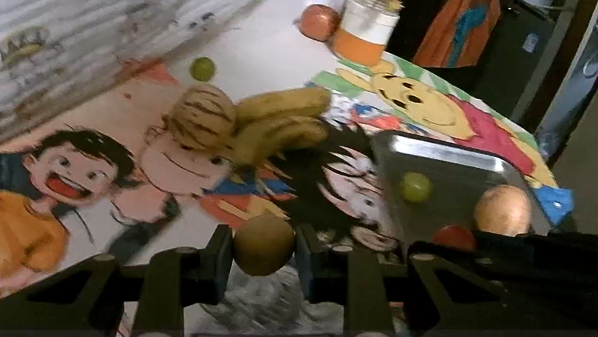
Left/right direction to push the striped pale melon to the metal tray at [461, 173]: right.
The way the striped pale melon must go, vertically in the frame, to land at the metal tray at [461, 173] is down.
